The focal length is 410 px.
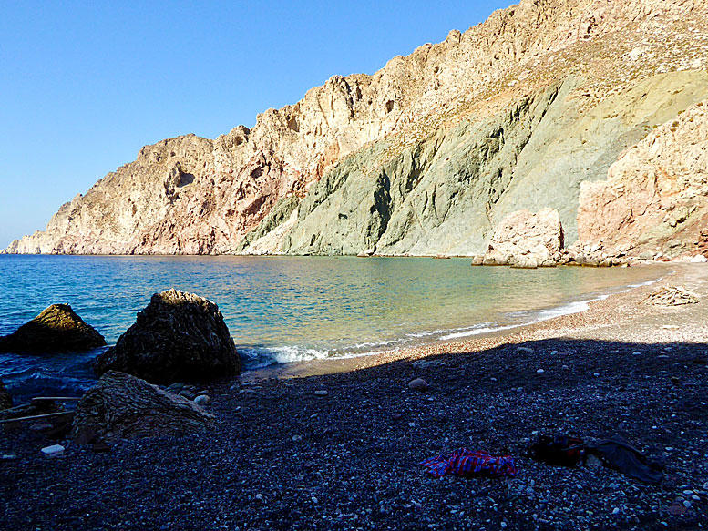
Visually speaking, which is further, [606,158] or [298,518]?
[606,158]

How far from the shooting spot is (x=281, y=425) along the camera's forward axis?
6.46 metres

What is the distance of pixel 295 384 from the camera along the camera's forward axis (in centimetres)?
941

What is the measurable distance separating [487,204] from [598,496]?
78474mm

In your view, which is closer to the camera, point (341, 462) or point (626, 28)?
point (341, 462)

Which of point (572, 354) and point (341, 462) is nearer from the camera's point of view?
point (341, 462)

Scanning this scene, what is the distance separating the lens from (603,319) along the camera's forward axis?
1514 centimetres

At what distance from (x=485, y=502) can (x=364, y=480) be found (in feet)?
4.16

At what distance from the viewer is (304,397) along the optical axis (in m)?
8.11

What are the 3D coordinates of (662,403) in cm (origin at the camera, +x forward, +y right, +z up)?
(609, 465, -207)

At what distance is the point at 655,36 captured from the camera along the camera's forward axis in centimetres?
6839

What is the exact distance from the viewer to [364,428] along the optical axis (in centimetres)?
605

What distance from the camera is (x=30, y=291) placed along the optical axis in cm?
3382

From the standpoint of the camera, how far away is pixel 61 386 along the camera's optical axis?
10.3 m

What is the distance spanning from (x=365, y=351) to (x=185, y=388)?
5.55 meters

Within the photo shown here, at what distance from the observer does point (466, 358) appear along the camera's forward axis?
34.2ft

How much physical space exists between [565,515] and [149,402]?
6031 millimetres

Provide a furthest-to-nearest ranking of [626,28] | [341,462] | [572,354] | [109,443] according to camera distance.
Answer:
1. [626,28]
2. [572,354]
3. [109,443]
4. [341,462]

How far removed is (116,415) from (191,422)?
1.12 metres

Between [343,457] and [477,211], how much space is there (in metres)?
77.8

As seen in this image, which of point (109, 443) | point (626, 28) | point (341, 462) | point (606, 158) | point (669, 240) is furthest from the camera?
point (626, 28)

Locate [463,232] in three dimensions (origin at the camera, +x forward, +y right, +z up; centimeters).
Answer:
(7844, 2116, 633)

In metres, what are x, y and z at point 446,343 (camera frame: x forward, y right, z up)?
(13.11, 2.98, -2.53)
